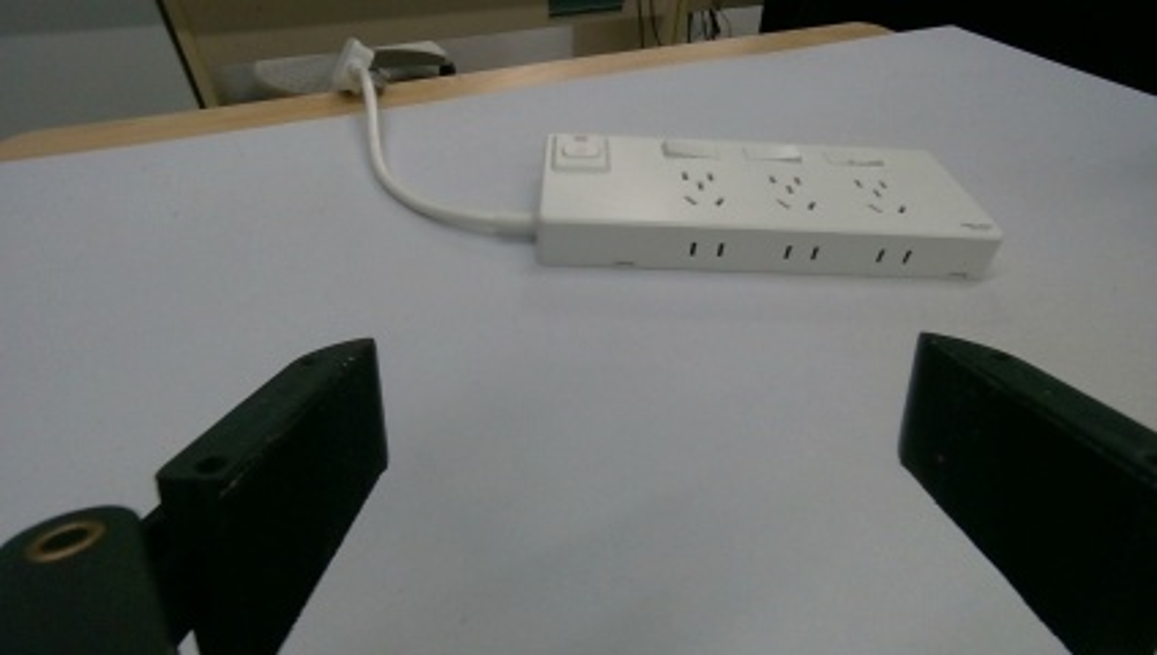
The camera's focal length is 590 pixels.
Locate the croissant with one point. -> I don't see a croissant.
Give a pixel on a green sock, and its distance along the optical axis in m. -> I can't answer that: there isn't a green sock in the photo.
